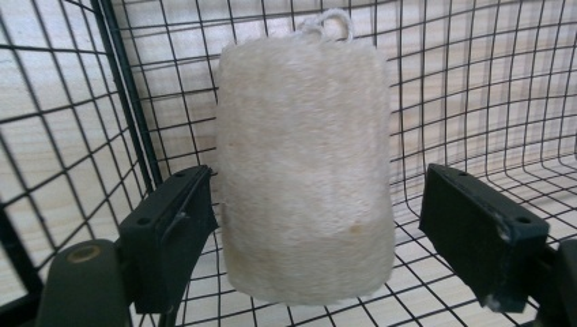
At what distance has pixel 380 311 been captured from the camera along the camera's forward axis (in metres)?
0.193

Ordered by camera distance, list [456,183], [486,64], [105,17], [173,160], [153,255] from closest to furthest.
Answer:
[153,255]
[456,183]
[105,17]
[173,160]
[486,64]

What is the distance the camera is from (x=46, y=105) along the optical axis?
11.5 cm

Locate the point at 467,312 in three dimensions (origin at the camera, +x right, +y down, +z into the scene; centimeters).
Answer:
(13.0, 10.8, 21.3)

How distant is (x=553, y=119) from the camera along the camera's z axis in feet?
0.570

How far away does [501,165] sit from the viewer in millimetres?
177

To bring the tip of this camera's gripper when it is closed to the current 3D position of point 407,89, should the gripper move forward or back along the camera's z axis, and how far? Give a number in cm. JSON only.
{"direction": "forward", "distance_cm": 3.5}

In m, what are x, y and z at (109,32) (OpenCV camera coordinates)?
(-0.068, -0.050, 0.110)

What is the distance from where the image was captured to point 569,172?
0.191m

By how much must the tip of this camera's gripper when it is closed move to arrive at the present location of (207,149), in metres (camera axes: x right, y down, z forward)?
(-0.047, -0.014, 0.021)

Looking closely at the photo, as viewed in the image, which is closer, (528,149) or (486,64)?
(486,64)

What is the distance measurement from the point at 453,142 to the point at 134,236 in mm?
164

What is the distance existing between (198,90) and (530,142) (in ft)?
0.625

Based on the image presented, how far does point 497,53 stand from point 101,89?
0.624 feet

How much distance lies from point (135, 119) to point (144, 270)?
0.260 ft

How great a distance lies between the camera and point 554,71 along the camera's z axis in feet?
0.540

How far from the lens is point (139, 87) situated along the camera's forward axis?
0.121 meters

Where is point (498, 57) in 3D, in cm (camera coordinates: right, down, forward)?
(11.0, -5.5, 15.4)

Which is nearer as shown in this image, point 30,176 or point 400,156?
point 30,176

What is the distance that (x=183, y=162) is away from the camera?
5.27 inches

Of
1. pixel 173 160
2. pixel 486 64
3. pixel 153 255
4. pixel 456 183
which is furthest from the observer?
pixel 486 64

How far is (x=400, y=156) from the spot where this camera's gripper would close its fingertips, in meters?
0.069

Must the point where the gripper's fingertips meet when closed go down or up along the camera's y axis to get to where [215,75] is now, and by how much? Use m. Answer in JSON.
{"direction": "up", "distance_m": 0.045}

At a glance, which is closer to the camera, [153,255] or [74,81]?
[153,255]

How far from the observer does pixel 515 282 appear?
0.212 feet

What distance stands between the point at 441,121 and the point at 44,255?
20.5 cm

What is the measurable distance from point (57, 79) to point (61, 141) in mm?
24
